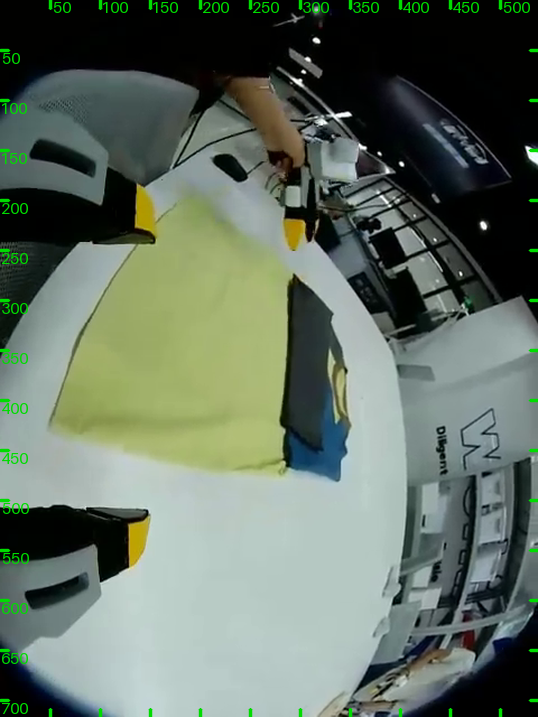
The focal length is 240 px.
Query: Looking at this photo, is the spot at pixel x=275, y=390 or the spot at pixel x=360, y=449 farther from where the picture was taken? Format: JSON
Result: {"result": "spot at pixel x=360, y=449"}
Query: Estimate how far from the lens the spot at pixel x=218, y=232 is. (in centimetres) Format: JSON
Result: {"result_cm": 30.4}
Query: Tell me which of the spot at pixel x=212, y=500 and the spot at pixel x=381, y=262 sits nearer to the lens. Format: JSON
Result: {"result": "spot at pixel x=212, y=500"}
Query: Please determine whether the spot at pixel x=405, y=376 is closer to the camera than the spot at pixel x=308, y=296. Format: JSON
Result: {"result": false}
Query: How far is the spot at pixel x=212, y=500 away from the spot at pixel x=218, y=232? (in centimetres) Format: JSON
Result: {"result_cm": 34.2}
